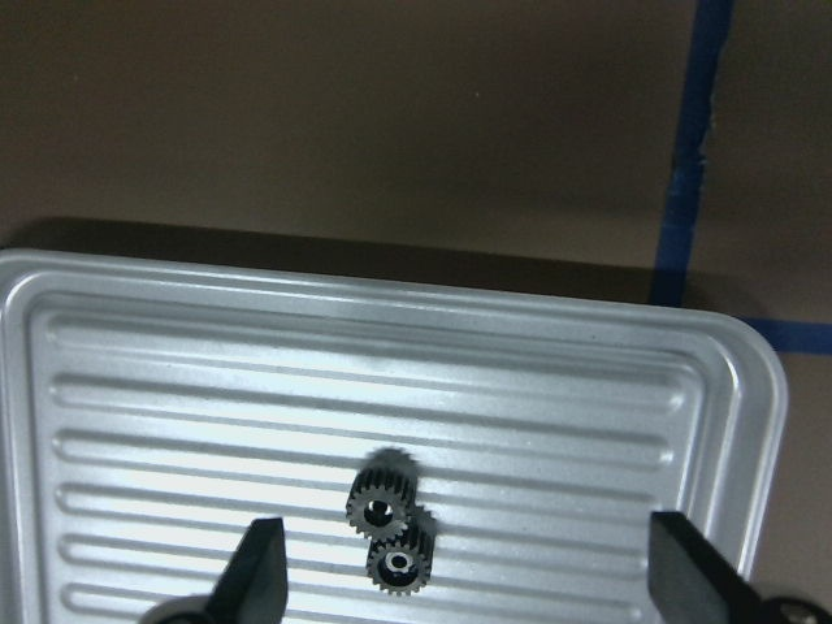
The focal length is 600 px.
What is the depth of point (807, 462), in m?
0.194
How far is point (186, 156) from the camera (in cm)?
18.9
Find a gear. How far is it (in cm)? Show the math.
Position in the image: (380, 503)
Edges: (370, 537), (391, 468)
Size in pixels = √((391 - 370)² + (537 - 468)²) = 72 px
Real size ≈ 2.3 cm
Depth = focal length × real size / size in pixels = 600 × 2.3 / 72 = 19.2 cm
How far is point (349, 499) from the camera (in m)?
0.195
